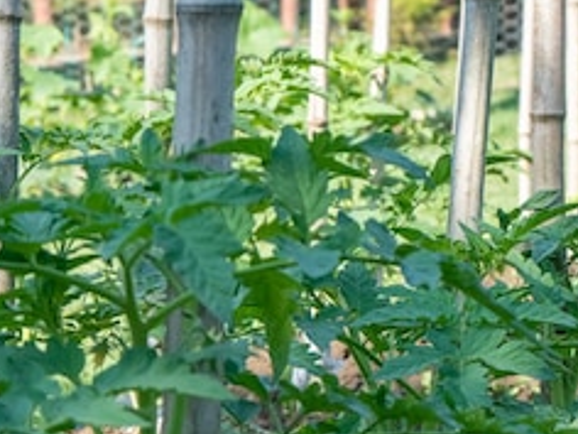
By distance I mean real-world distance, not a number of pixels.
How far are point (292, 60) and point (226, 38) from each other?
2.09 metres

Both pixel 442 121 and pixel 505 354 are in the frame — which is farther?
pixel 442 121

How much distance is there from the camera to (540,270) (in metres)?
2.99

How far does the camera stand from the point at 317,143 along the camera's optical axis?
6.96 ft

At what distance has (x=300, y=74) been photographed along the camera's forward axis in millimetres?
4529

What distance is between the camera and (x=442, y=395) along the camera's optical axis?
223 cm

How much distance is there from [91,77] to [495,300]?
6.96 metres

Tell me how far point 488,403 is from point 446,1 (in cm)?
1446

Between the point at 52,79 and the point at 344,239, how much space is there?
616 cm

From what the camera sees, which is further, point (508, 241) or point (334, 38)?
point (334, 38)

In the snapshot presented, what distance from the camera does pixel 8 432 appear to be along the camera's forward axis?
184 cm

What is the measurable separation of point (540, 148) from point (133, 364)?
2219 millimetres

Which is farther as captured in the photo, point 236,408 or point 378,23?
point 378,23

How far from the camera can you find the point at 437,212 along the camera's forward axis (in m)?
5.42

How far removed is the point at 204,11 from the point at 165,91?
8.52ft

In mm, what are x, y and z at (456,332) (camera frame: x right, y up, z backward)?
(188, -129, -2370)

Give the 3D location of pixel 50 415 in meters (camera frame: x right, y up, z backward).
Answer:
(-0.20, -0.17, -1.82)

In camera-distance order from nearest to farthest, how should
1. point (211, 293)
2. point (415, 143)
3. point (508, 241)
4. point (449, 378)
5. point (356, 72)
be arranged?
point (211, 293), point (449, 378), point (508, 241), point (356, 72), point (415, 143)

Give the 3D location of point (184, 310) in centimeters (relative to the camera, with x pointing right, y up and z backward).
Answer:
(-11, -10, -218)

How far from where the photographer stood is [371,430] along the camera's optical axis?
2.26 meters

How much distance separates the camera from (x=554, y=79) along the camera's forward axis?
12.9 feet

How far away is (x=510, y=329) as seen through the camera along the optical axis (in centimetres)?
243

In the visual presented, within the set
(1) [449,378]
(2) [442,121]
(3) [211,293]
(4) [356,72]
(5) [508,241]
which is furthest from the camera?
(2) [442,121]
